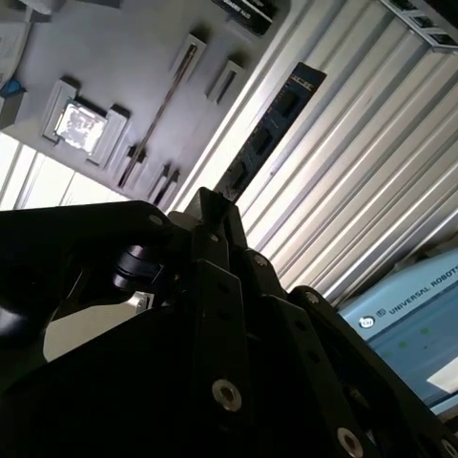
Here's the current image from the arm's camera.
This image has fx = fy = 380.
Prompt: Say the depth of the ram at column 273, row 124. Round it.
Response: Roughly 14 cm.

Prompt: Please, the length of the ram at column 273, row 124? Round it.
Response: Roughly 6 cm.

